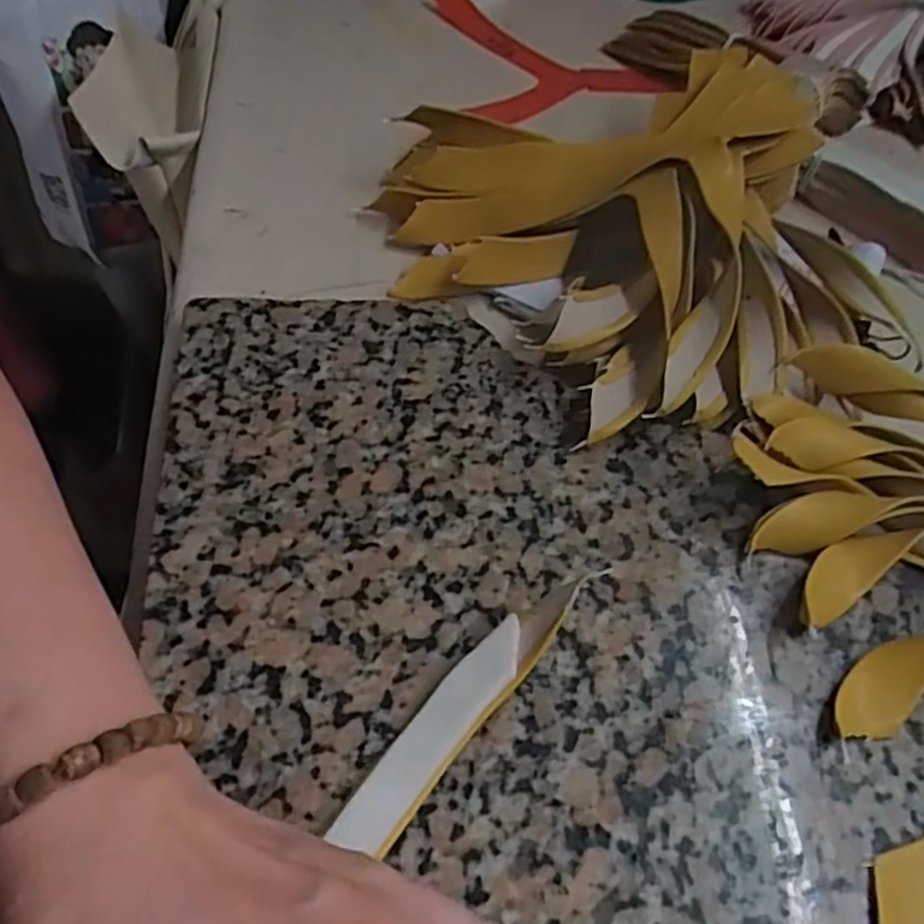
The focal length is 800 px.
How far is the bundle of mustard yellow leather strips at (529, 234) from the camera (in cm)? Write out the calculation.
Opposite edges: (371, 206), (784, 203)
Actual size ≈ 22.0 cm
Apparent size = √((784 - 371)² + (206 - 203)²) = 413 px
Distance from the camera = focal length · actual size / apparent size = 800 · 22.0 / 413 = 42.6 cm
